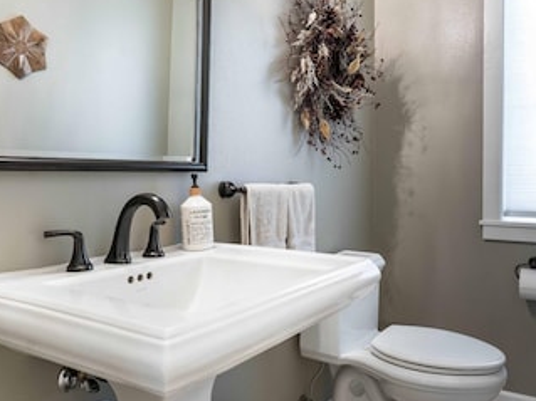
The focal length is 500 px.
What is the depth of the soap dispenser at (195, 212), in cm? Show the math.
Edges: (194, 173), (197, 251)
Physical size ≈ 21.0 cm
Size in pixels = √((197 − 194)² + (251 − 173)²) = 78 px
Distance from the camera = focal length × physical size ÷ size in pixels = 500 × 21.0 ÷ 78 = 134.6 cm
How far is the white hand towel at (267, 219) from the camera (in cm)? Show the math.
Edges: (264, 183), (264, 246)
Physical size ≈ 20.9 cm
Size in pixels = 246 − 183 = 63 px
Distance from the camera = focal length × physical size ÷ size in pixels = 500 × 20.9 ÷ 63 = 165.9 cm
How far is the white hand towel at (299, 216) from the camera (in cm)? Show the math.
Edges: (301, 183), (301, 250)
Physical size ≈ 24.3 cm
Size in pixels = 250 − 183 = 67 px
Distance from the camera = focal length × physical size ÷ size in pixels = 500 × 24.3 ÷ 67 = 181.3 cm
